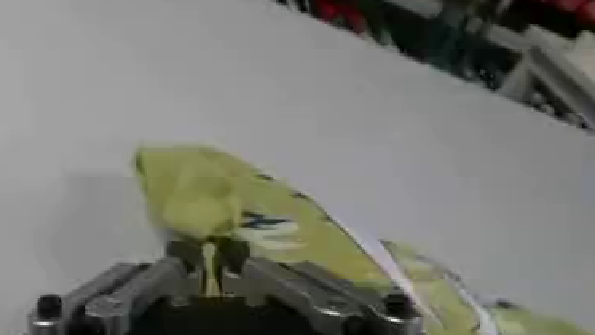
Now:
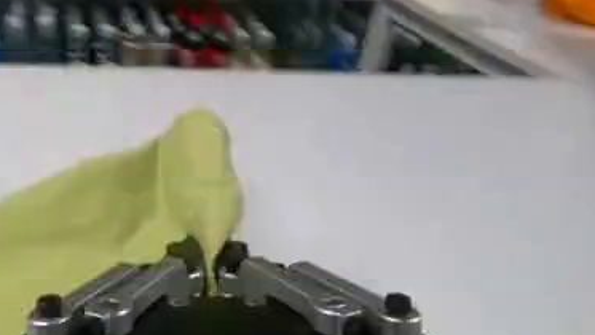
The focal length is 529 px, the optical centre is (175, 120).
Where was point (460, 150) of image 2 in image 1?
[561, 186]
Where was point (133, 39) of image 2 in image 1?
hidden
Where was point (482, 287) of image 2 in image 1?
[535, 291]
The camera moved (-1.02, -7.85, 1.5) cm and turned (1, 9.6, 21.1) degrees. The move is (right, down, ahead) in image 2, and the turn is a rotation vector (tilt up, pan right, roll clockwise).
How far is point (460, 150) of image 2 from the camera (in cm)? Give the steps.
Same point in image 1: (561, 186)
Lens distortion: small
Corrected for the turn = (561, 186) rotated by (-1, -9.6, -21.1) degrees = (440, 74)
Parallax in y = 74 - 150 = -76 px
Pixels from centre = 74 - 120 = -46 px
Depth = (focal length × move down - pixels from centre × move ahead) / parallax = (529 × (-7.85) - (-46) × 1.5) / (-76) = (-4152.65 - (-69)) / (-76) = -4083.65 / (-76) = 53.7 cm
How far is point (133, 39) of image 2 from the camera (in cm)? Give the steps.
Same point in image 1: hidden, so can't triangulate
Depth by eye ≈ 134.0 cm
